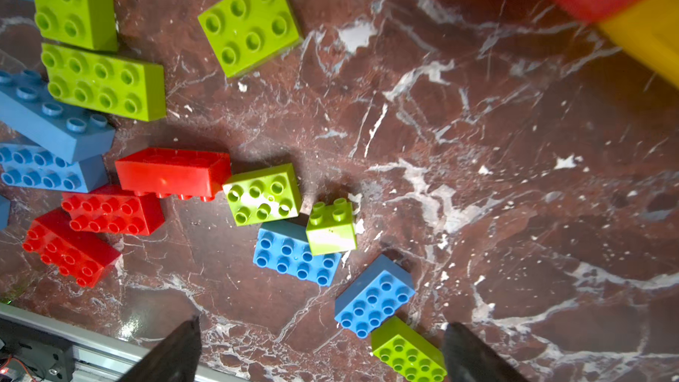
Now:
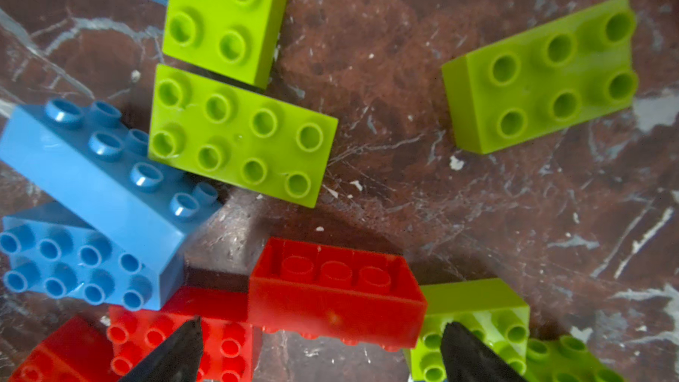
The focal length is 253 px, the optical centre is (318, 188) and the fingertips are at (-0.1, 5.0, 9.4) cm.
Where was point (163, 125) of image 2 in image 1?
[52, 79]
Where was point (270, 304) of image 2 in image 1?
[129, 176]
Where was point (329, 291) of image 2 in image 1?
[155, 165]
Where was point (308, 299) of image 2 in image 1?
[146, 171]
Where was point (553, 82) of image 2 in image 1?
[245, 28]
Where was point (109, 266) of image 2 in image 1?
[52, 167]
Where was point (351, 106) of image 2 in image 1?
[169, 56]
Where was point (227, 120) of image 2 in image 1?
[82, 71]
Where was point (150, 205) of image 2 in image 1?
[55, 125]
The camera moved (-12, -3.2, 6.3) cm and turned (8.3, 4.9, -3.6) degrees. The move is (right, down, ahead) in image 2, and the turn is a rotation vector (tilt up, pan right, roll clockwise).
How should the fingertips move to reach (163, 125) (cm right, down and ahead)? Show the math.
Match in image 1: (52, 79)
Lens distortion: small
With the camera's turn undone = (52, 79) rotated by (-8.3, -4.9, 3.6) degrees = (27, 95)
Disparity in x = 27 - 163 = -136 px
Pixels from centre = 27 - 318 = -291 px
Depth = (focal length * move right - pixels from centre * move ahead) / disparity = (253 * (-12) - (-291) * 6.3) / (-136) = (-3036 - (-1833.3)) / (-136) = -1202.7 / (-136) = 8.8 cm
Right of the camera = (x - centre x) * depth / focal length = (163 - 318) * 8.8 / 253 = -5.4 cm
Down from the camera = (y - centre y) * depth / focal length = (125 - 188) * 8.8 / 253 = -2.2 cm
From the fingertips = (right, down, depth) - fingertips = (-5.4, -2.2, 8.8) - (-0.1, 5.0, 9.4) = (-5.3, -7.2, -0.6) cm
If I closed now, would that point be between the fingertips? no
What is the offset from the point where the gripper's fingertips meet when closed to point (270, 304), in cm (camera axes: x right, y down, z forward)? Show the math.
Match in image 1: (129, 176)
Lens distortion: small
With the camera's turn undone = (129, 176) rotated by (-8.3, -4.9, 3.6) degrees = (93, 200)
Disparity in x = 93 - 270 = -177 px
Pixels from centre = 93 - 318 = -225 px
Depth = (focal length * move right - pixels from centre * move ahead) / disparity = (253 * (-12) - (-225) * 6.3) / (-177) = (-3036 - (-1417.5)) / (-177) = -1618.5 / (-177) = 9.1 cm
Right of the camera ~ -1.7 cm
Down from the camera ~ 3.9 cm
From the fingertips = (right, down, depth) - fingertips = (-1.7, 3.9, 9.1) - (-0.1, 5.0, 9.4) = (-1.6, -1.1, -0.3) cm
If I closed now, would that point be between the fingertips? maybe
